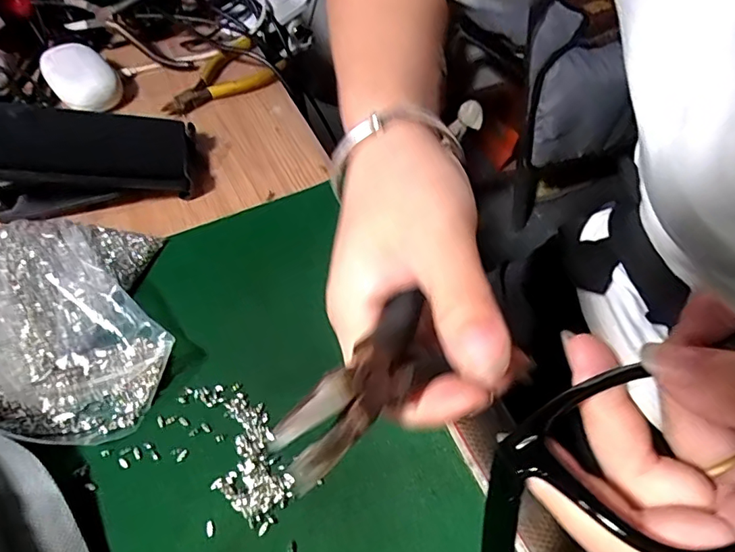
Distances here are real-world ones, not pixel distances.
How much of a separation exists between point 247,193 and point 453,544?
27.9cm

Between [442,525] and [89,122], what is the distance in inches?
14.74

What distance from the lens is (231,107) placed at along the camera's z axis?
1.537 feet

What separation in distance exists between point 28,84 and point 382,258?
49.1 centimetres

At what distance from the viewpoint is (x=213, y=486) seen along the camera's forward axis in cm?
25.8

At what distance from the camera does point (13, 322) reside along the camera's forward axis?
30.2cm

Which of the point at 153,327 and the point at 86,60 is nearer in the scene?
the point at 153,327

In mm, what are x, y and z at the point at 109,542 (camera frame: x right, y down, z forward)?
(-129, 133, 247)

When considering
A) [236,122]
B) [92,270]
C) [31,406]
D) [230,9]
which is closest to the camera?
[31,406]

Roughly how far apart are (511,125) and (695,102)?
4.689 feet

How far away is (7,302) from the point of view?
30.7 cm

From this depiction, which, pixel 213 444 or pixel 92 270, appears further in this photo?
pixel 92 270

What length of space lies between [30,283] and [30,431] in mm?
91

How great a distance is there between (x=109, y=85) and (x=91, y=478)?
0.354 metres

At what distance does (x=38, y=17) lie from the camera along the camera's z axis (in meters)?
0.526

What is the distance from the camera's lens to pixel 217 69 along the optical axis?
0.497 m

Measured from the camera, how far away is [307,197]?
39.1 cm

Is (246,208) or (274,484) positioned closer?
(274,484)

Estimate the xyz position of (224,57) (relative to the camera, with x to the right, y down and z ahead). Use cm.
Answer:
(-14.1, -21.4, 50.9)

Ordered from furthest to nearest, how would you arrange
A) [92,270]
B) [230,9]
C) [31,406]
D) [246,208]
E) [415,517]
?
[230,9]
[246,208]
[92,270]
[31,406]
[415,517]

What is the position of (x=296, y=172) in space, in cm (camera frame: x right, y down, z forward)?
(-5.7, -8.1, 40.8)

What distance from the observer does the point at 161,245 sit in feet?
1.185

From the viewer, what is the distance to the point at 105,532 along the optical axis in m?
0.249
